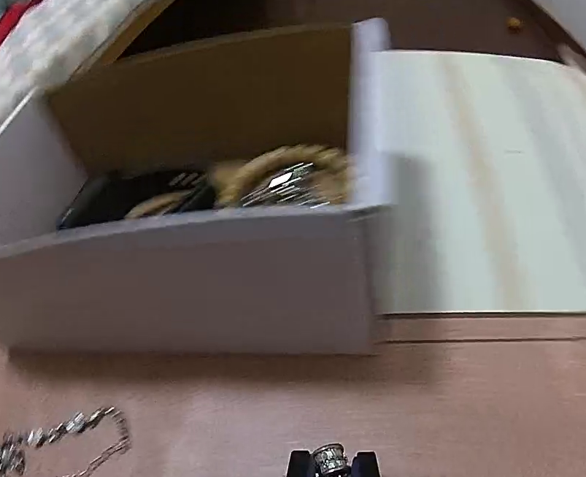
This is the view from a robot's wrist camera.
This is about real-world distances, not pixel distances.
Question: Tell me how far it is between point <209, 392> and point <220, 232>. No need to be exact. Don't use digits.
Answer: Three inches

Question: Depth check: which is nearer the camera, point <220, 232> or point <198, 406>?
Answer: Point <220, 232>

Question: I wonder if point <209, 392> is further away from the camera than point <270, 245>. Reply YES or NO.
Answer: YES

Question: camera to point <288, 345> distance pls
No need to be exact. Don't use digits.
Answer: Six inches

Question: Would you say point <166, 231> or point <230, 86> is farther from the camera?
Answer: Point <230, 86>

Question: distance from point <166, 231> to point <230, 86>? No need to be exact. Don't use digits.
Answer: Five inches

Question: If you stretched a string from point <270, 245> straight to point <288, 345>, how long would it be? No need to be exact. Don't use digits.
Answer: Two inches

